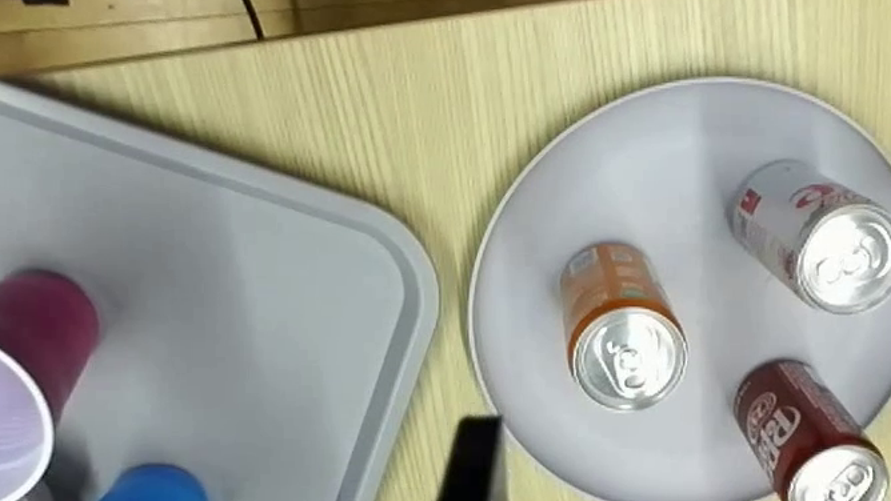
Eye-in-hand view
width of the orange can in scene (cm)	5.2
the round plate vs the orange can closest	orange can
